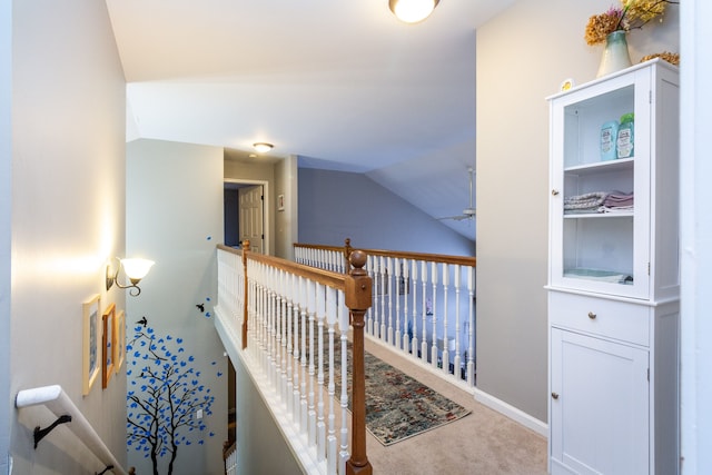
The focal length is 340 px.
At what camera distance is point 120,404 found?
260 centimetres

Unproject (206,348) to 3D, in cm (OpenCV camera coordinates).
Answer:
(-222, 165, 509)

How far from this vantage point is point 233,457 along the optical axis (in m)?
4.71

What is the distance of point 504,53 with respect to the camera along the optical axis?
2.07 metres

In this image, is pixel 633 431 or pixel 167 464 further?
pixel 167 464

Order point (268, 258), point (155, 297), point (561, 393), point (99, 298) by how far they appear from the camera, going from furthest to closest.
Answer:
point (155, 297), point (268, 258), point (99, 298), point (561, 393)

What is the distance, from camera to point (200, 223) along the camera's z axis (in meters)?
5.04

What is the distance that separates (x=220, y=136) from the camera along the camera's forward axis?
179 inches

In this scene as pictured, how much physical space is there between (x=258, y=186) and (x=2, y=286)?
5734 millimetres

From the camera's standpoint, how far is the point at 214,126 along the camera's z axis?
413 cm

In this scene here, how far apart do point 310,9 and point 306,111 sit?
168cm

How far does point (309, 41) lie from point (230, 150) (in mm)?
3294

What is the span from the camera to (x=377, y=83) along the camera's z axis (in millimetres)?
3064

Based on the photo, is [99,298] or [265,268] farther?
[265,268]

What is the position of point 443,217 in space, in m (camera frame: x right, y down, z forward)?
(1.91, -0.44, 7.50)

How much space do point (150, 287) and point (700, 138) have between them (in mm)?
5472

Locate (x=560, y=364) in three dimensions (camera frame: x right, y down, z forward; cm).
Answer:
(92, 57, 155)

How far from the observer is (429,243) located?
25.4 feet

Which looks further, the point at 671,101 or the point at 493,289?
the point at 493,289

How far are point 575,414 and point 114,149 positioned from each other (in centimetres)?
306

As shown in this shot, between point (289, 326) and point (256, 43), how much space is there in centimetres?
196

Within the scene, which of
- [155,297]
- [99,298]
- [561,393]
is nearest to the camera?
[561,393]

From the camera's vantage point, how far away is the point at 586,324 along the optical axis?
1.45 m
